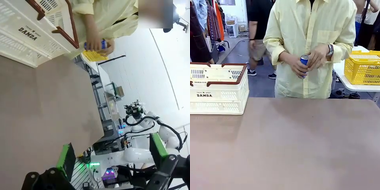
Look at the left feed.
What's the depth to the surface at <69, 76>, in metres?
Looks like 0.91 metres.

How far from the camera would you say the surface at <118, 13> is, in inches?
It's about 30 inches away.

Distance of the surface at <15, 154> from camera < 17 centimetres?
No.

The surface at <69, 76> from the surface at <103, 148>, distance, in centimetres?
Approximately 196 centimetres.

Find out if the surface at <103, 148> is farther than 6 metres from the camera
No.

